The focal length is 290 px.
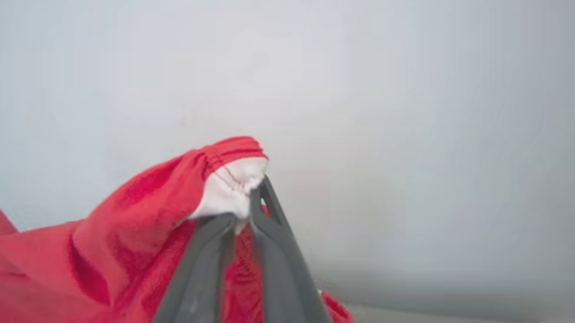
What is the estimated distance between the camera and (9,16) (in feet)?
1.182

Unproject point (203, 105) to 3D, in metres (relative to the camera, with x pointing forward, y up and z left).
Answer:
(0.375, 0.074, 0.112)

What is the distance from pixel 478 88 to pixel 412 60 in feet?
0.219

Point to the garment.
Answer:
(52,269)

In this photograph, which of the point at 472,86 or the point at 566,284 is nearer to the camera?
the point at 472,86

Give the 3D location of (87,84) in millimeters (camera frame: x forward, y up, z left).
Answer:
(400, 116, 301)

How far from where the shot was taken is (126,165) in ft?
1.600

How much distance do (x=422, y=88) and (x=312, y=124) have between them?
0.119 m

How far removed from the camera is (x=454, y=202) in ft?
1.228

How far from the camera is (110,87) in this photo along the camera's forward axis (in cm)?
39.3

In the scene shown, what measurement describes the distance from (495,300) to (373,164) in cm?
29.6

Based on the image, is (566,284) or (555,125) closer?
(555,125)

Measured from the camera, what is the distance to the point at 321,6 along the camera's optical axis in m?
0.278

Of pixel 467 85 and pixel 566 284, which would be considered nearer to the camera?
pixel 467 85

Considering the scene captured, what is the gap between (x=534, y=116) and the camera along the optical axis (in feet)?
0.969

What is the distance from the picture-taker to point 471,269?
43.4 cm

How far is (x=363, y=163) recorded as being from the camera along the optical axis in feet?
1.215

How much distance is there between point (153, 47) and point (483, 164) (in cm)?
40.3
